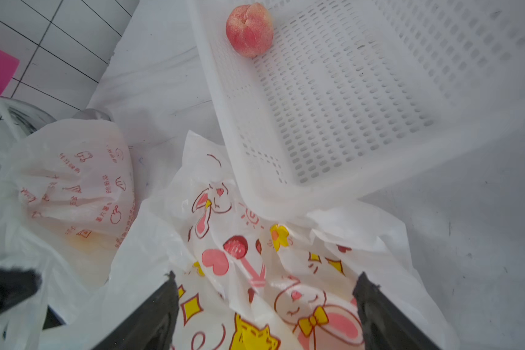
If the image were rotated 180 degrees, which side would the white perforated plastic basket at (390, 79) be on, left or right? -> Left.
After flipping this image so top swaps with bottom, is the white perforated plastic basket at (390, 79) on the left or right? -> Right.
